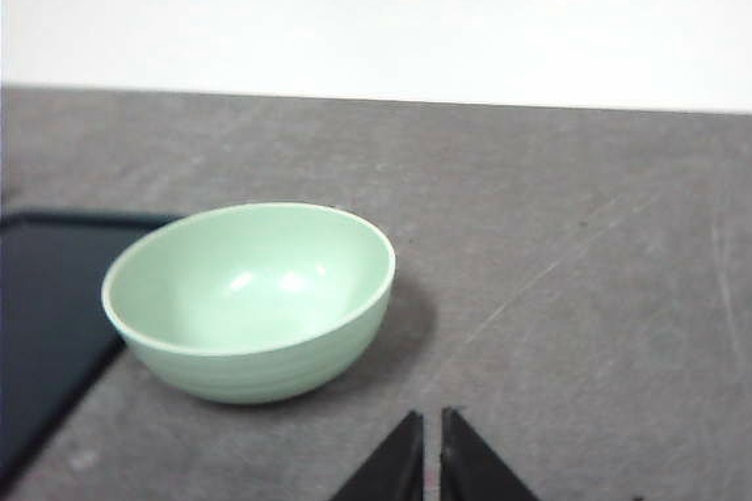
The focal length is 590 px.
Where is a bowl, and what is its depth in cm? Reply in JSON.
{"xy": [251, 299], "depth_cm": 35.9}
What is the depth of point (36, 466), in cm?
25.9
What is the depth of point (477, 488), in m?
0.09
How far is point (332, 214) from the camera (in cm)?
34.4
